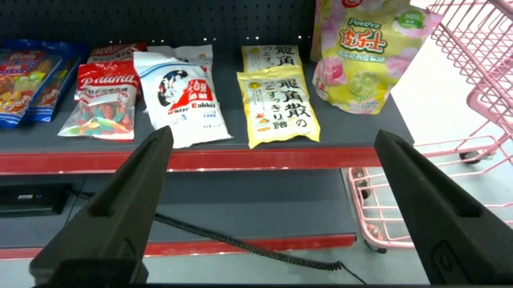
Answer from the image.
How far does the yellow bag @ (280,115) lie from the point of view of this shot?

18.4in.

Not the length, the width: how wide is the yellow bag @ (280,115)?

4.8in.

